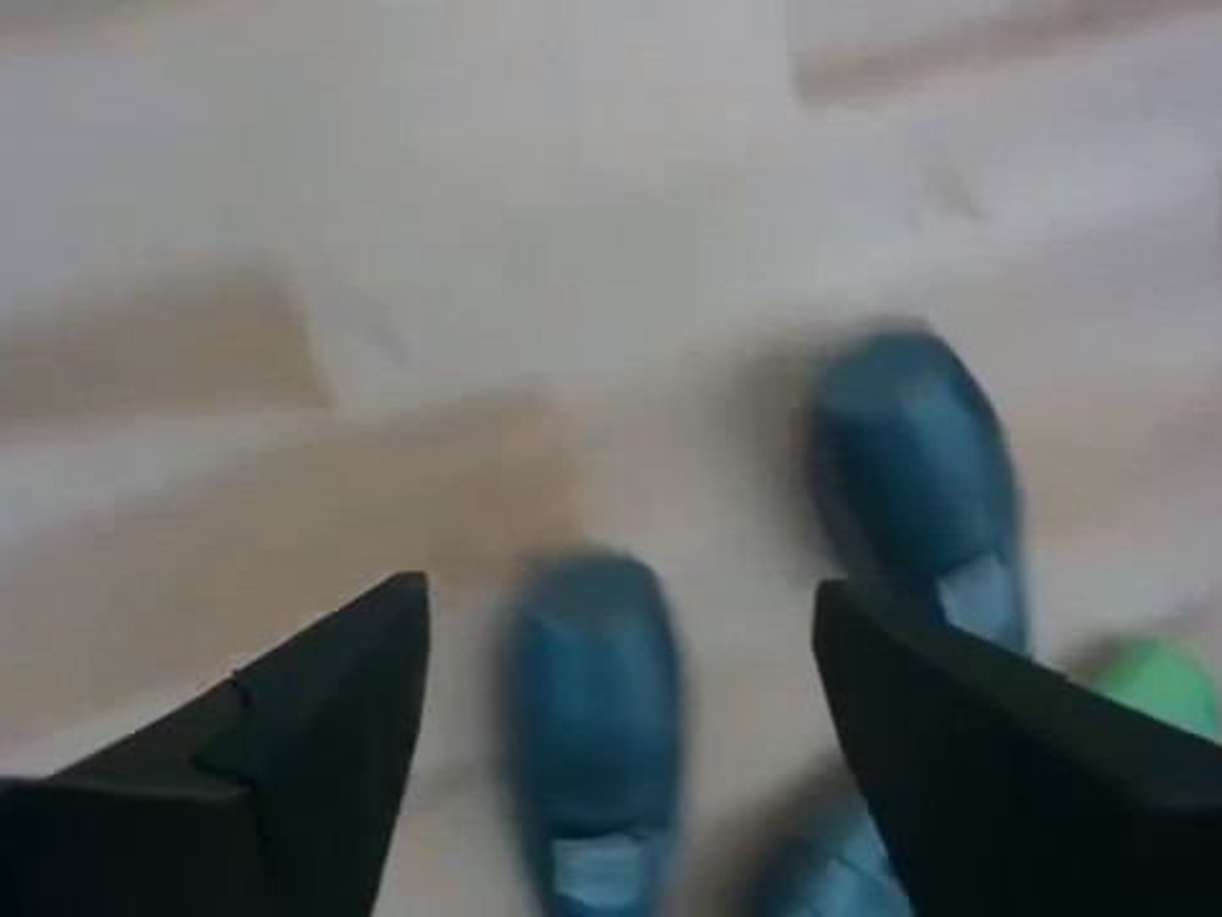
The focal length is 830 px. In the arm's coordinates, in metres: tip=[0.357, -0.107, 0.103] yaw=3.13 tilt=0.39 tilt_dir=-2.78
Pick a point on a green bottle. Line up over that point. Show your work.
Green bottle: pixel (1154, 686)
Going straight down, the gripper lands at: (451, 469)
Offset right in the image ≈ 0.211 m
Offset up in the image ≈ -0.079 m
Image right, in the arm's axes = (cos(yaw), sin(yaw)) = (cos(3.13), sin(3.13)) = (-1.000, 0.012)
Image up, in the arm's axes = (-sin(yaw), cos(yaw)) = (-0.012, -1.000)
Move = offset right * image right + offset up * image up = 0.211 * (-1.000, 0.012) + (-0.079) * (-0.012, -1.000) = (-0.210, 0.082) m
Target = tip + move = (0.357, -0.107) + (-0.210, 0.082) = (0.147, -0.025) m
Distance to move = sqrt((-0.210)^2 + 0.082^2) = 0.225 m
Lined up before the move (within 0.02 m)? 0.225 >= 0.02, so no
